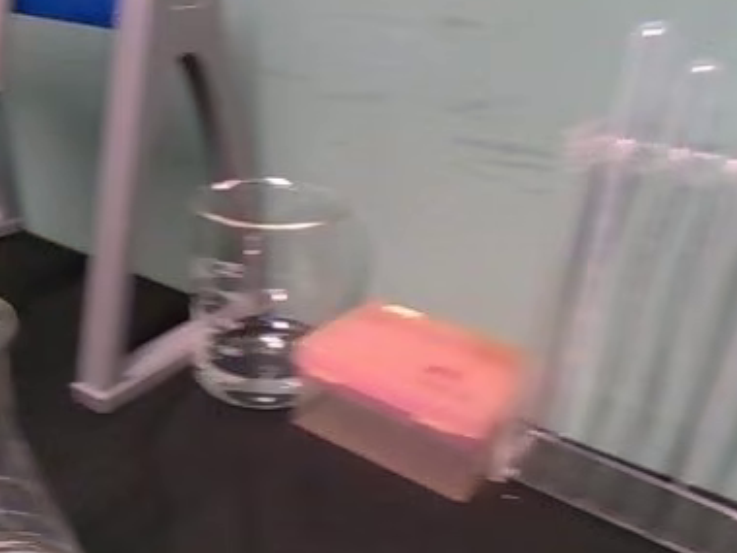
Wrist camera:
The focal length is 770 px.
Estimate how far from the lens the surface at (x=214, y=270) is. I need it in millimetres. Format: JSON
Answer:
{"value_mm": 420}
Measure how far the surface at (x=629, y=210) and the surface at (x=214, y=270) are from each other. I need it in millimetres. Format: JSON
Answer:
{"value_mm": 219}
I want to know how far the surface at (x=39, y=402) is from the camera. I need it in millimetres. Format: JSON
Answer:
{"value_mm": 431}
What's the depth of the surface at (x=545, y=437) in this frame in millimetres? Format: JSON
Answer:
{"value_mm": 449}
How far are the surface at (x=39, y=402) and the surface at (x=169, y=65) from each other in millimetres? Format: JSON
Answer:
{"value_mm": 206}
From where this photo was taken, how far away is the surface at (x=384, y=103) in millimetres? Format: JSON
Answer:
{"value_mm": 459}
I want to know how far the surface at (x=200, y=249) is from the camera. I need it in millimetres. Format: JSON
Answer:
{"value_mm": 424}
